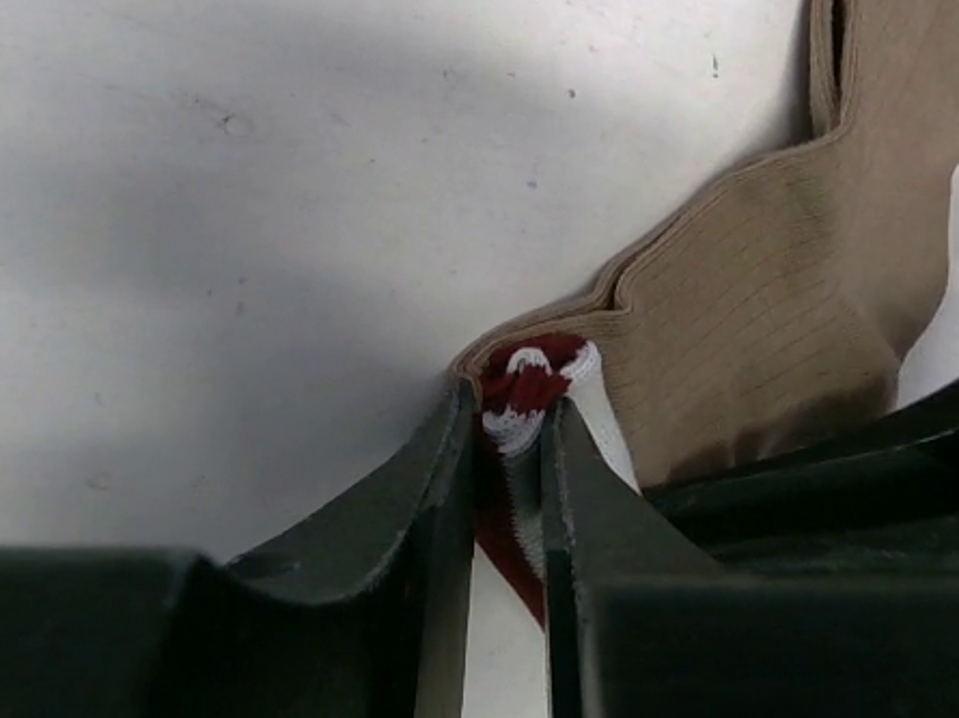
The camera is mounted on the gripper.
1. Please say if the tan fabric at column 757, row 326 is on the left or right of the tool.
Right, I think.
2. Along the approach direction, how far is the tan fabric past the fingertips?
36 mm from the fingertips.
